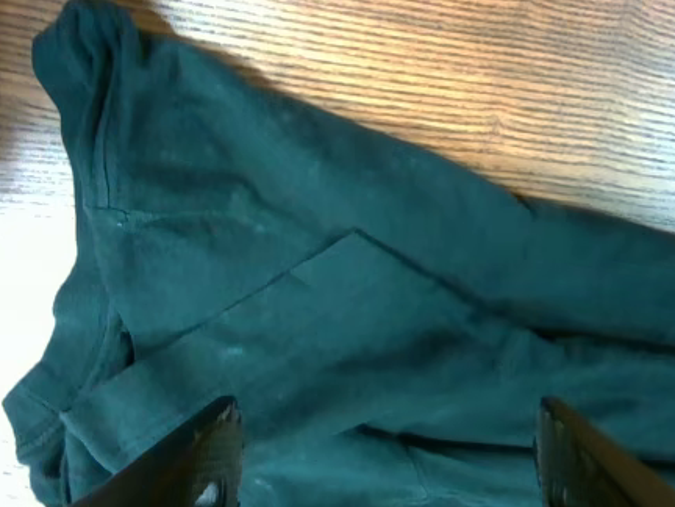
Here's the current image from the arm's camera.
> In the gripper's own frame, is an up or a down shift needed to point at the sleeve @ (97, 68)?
Up.
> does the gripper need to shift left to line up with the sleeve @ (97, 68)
Yep.
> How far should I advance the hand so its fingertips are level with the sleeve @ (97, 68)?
9.1cm.
